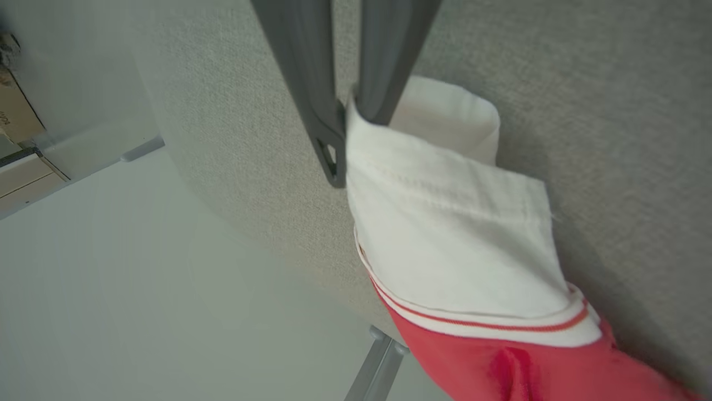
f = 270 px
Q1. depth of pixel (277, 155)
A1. around 22.9 cm

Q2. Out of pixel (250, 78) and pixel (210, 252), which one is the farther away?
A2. pixel (210, 252)

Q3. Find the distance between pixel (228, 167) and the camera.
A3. around 28.8 cm

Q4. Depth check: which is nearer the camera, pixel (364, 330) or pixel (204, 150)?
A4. pixel (204, 150)

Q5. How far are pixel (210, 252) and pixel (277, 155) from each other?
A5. around 56.6 cm

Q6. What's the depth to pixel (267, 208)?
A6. around 28.8 cm

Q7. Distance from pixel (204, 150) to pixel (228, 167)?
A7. around 3.9 cm

